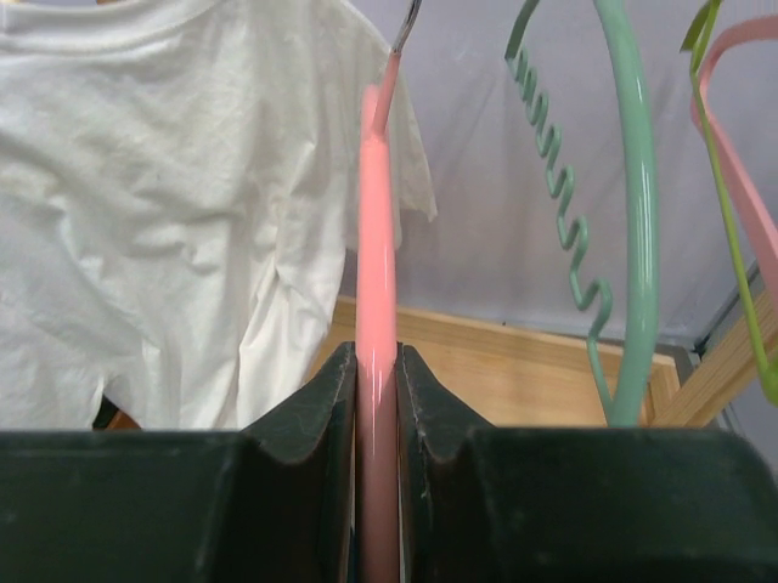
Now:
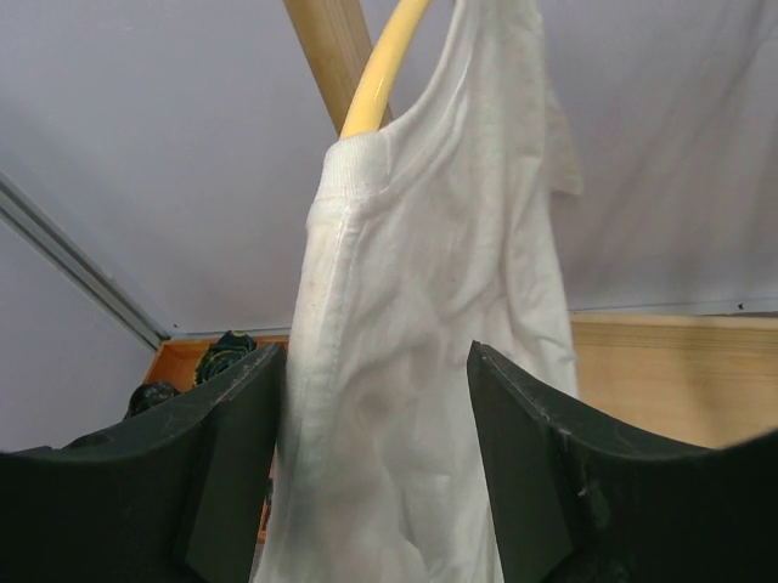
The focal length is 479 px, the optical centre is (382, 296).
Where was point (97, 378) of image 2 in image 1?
out of view
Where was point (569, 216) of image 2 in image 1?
hidden
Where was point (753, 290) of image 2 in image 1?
[513, 312]
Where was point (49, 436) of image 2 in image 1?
out of view
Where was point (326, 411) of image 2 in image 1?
out of view
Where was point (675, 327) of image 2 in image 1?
[440, 323]
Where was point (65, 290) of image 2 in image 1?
out of view
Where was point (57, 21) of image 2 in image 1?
out of view
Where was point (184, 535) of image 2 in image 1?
on the gripper
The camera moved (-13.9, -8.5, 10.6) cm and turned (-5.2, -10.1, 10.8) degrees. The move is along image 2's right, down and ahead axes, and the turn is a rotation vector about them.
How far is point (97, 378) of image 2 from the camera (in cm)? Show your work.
Same point in image 1: out of view, so can't triangulate
Depth ~ 71.6 cm
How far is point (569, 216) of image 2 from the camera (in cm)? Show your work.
Same point in image 1: hidden, so can't triangulate
Depth ~ 53.6 cm
